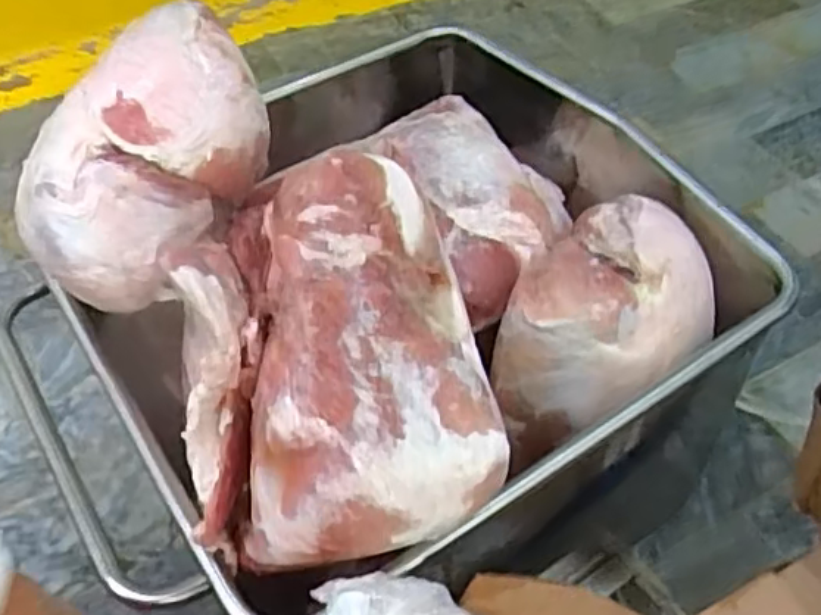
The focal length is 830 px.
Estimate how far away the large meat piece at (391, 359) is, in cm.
69.2
